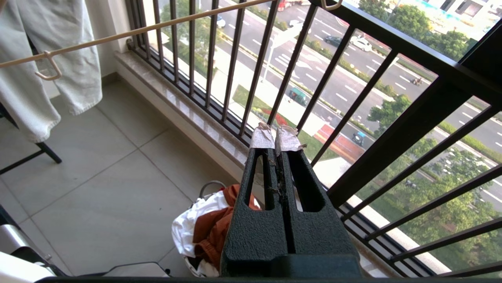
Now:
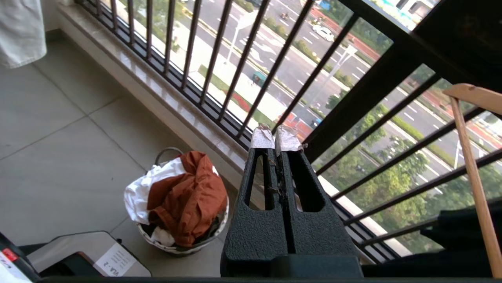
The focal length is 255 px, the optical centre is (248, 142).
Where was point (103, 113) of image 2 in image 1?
[152, 146]
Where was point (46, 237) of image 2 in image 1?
[104, 265]
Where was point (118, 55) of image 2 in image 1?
[165, 92]
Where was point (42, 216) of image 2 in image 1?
[102, 244]
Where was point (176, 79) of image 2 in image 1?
[217, 112]
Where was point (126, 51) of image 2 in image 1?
[171, 89]
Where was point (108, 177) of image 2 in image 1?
[156, 207]
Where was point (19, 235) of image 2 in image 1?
[82, 263]
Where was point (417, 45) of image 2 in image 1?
[467, 77]
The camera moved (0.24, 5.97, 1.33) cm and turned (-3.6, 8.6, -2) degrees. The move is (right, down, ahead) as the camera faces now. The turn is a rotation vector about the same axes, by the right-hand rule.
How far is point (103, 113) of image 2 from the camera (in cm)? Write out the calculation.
In image 1: (152, 146)
Lens distortion: small
Corrected for the turn = (152, 146) rotated by (3.6, -8.6, 2) degrees = (105, 125)
Disparity in y = 125 - 113 = 12 px
Pixels from centre = 125 - 142 = -17 px
Depth = (focal length · move down - pixels from centre · move ahead) / disparity = (255 · 5.97 - (-17) · 1.33) / 12 = (1522.35 - (-22.61)) / 12 = 1544.96 / 12 = 128.7 cm
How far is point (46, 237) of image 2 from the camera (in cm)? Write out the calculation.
In image 1: (104, 265)
Lens distortion: small
Corrected for the turn = (104, 265) rotated by (3.6, -8.6, 2) degrees = (49, 251)
Disparity in y = 251 - 237 = 14 px
Pixels from centre = 251 - 142 = 109 px
Depth = (focal length · move down - pixels from centre · move ahead) / disparity = (255 · 5.97 - 109 · 1.33) / 14 = (1522.35 - 144.97) / 14 = 1377.38 / 14 = 98.4 cm
